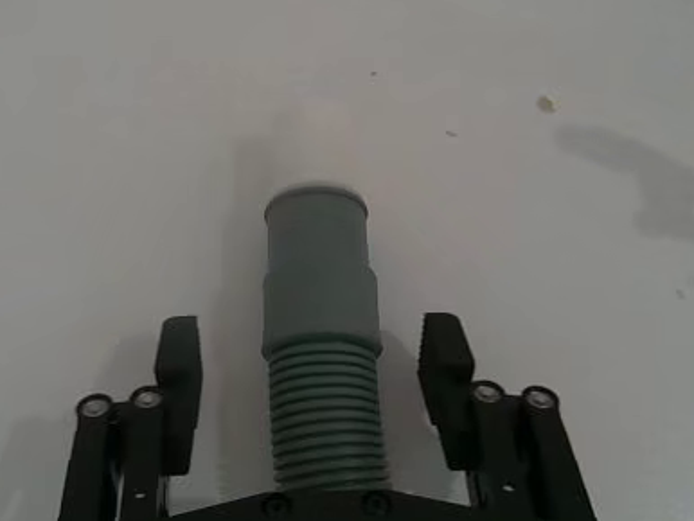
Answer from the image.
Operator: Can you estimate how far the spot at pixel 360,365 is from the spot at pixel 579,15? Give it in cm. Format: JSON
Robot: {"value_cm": 15.3}
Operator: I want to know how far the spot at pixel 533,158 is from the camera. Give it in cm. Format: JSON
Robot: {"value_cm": 21.4}
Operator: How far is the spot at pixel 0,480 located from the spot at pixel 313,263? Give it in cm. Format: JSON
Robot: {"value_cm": 8.6}
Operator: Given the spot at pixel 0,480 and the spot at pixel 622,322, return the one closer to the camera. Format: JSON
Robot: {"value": "spot at pixel 0,480"}
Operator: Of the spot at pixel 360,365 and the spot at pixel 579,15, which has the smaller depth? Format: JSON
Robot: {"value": "spot at pixel 360,365"}
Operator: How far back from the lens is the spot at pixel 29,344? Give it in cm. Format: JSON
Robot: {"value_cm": 16.8}
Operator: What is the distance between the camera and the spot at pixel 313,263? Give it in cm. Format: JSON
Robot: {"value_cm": 16.1}
